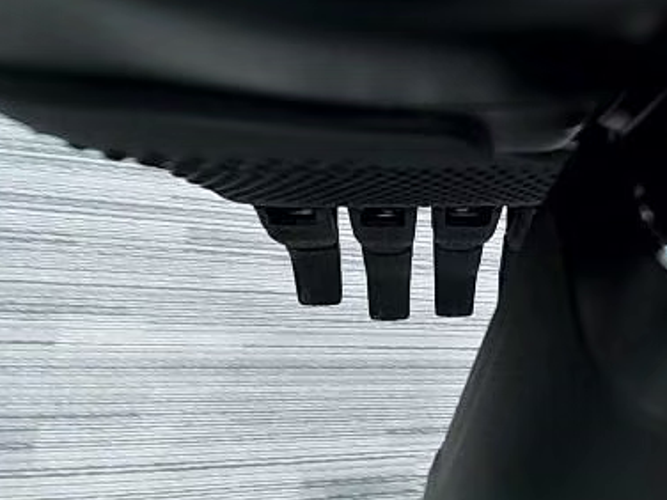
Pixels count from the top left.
Measured point to point, the surface at (364, 414) and the surface at (2, 453) are 13.8 inches apart.
From where the picture was taken, the surface at (215, 431) is about 23.4 inches away.
The surface at (306, 254) lies at roughly 6.2 inches from the camera.
Relative to the camera, the surface at (364, 414) sits at a depth of 23.7 inches.
From where the picture was taken, the surface at (566, 410) is about 2.4 inches away.
The range from the camera to the surface at (130, 298) is 25.4 inches.
From the viewpoint of this photo, the surface at (604, 367) is 2.2 inches away.
A straight line from the surface at (566, 410) to the surface at (306, 254) would be 4.1 inches long.
